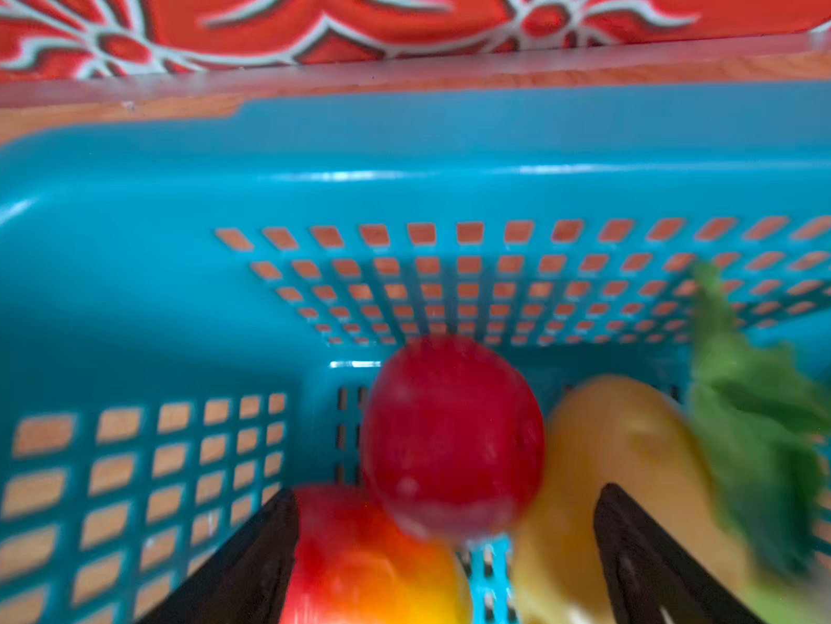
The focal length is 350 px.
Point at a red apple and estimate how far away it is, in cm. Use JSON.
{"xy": [452, 434], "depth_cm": 9.6}
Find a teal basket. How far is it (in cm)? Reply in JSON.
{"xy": [201, 270], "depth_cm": 8.5}
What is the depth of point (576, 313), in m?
0.119
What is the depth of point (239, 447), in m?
0.122
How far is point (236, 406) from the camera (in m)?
0.121
